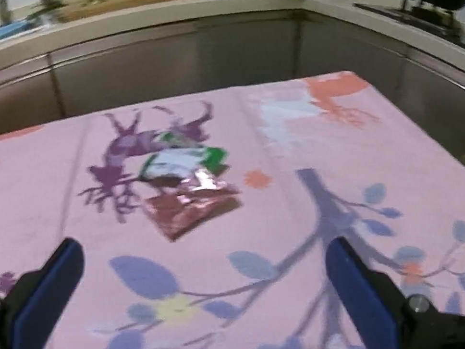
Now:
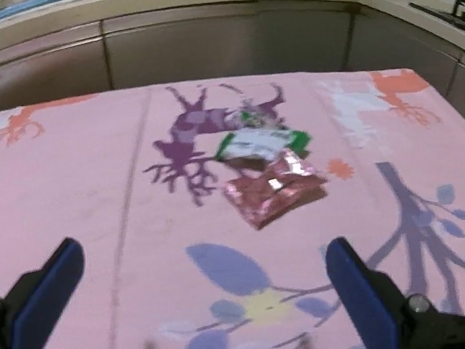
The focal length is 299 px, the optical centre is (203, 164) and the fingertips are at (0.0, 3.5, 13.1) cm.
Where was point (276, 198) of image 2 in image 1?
[187, 212]
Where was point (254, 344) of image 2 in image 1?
[166, 342]
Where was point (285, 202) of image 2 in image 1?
[196, 215]
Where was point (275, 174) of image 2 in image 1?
[186, 190]
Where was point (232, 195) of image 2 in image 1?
[150, 212]
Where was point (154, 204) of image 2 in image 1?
[85, 223]
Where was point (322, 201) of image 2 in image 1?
[236, 211]
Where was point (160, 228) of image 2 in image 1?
[89, 244]
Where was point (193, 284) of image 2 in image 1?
[114, 291]
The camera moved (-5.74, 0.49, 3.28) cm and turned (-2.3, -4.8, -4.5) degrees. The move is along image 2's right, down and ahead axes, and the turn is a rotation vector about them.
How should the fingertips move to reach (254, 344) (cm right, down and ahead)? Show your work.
Match in image 1: (166, 342)
Lens distortion: too large to triangulate
Depth ≈ 17.4 cm
Right of the camera ≈ 3.5 cm
Down from the camera ≈ 12.3 cm
From the fingertips = (right, down, depth) - fingertips = (3.5, 12.3, 17.4) - (0.0, 3.5, 13.1) = (3.5, 8.8, 4.3) cm
Is that point where the fingertips would close? no
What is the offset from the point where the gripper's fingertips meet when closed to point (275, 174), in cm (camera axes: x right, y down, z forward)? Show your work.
Match in image 1: (186, 190)
Lens distortion: small
Corrected for the turn = (186, 190) rotated by (2.3, 4.8, 4.5) degrees = (210, 177)
Shift in x = 210 - 275 = -65 px
Pixels from centre = 210 - 203 = 7 px
Depth = (focal length * move right - pixels from centre * move ahead) / shift = (299 * (-5.74) - 7 * 3.28) / (-65) = (-1716.26 - 22.96) / (-65) = -1739.22 / (-65) = 26.8 cm
Right of the camera = (x - centre x) * depth / focal length = (275 - 203) * 26.8 / 299 = 6.5 cm
Down from the camera = (y - centre y) * depth / focal length = (174 - 164) * 26.8 / 299 = 0.9 cm
From the fingertips = (right, down, depth) - fingertips = (6.5, 0.9, 26.8) - (0.0, 3.5, 13.1) = (6.5, -2.6, 13.7) cm
Is that point where the fingertips would close? no
